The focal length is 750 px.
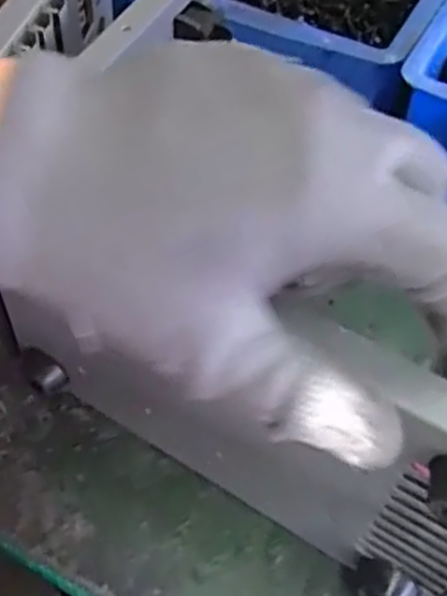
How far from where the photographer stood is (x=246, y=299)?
17.9 centimetres

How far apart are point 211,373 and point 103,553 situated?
7.54 inches

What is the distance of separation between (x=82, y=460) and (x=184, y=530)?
2.33 inches

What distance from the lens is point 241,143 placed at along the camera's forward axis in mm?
171

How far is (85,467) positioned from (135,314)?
20.7 cm

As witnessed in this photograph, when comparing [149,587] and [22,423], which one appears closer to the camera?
[149,587]

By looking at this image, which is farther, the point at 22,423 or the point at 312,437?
the point at 22,423

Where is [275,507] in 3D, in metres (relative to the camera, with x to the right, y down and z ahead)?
(0.022, 0.091, 0.337)

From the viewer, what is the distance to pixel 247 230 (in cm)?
17.2

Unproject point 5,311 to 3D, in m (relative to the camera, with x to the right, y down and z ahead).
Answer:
(-0.112, 0.007, 0.377)

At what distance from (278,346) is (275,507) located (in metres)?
0.174

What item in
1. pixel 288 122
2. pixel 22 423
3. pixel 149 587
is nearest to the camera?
pixel 288 122

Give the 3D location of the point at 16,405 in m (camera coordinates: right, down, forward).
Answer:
(-0.105, 0.054, 0.375)

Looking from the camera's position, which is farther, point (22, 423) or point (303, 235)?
point (22, 423)

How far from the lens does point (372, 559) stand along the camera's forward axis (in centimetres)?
32.2

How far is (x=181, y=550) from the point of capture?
34.2cm

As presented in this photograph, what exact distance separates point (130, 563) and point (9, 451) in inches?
3.15

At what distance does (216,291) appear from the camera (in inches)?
6.95

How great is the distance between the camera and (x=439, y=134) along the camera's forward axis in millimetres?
418

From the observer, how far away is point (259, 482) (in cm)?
32.7

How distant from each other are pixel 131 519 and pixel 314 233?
0.713 ft

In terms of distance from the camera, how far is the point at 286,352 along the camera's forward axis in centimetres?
18.3

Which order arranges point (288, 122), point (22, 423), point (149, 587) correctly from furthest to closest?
point (22, 423)
point (149, 587)
point (288, 122)
